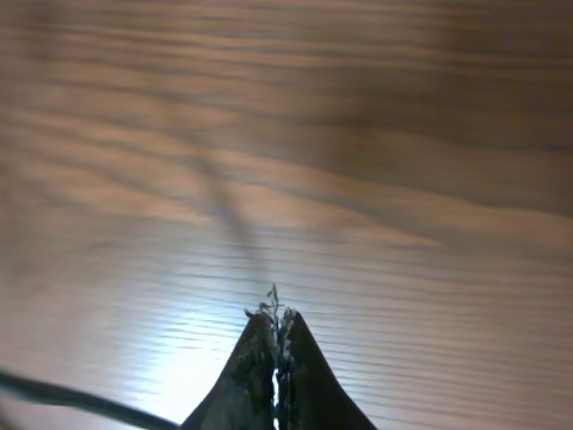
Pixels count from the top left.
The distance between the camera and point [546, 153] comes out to 176 mm.
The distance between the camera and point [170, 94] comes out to 187 mm.
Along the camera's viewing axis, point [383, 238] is 181 mm out.
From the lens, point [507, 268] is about 177 mm away.
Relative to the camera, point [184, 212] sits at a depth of 188 mm.
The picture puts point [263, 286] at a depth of 186 mm.
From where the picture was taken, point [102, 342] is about 192 mm away.
